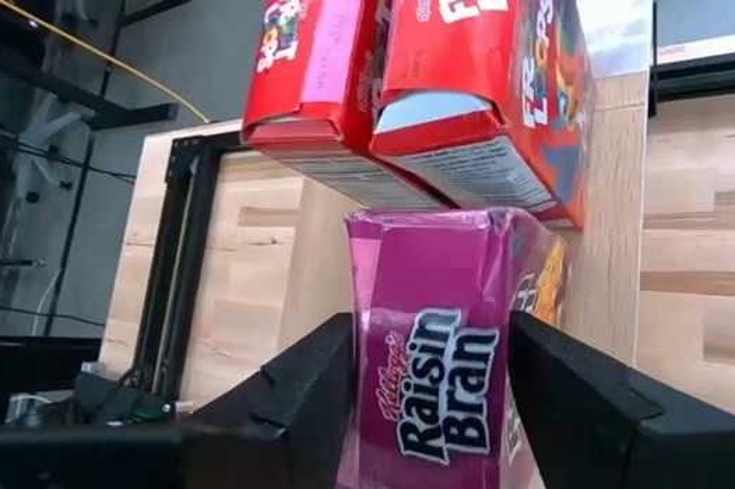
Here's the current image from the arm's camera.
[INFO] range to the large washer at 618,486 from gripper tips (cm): No large washer in this image
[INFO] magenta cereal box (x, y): 442,370
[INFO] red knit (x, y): Not in the image
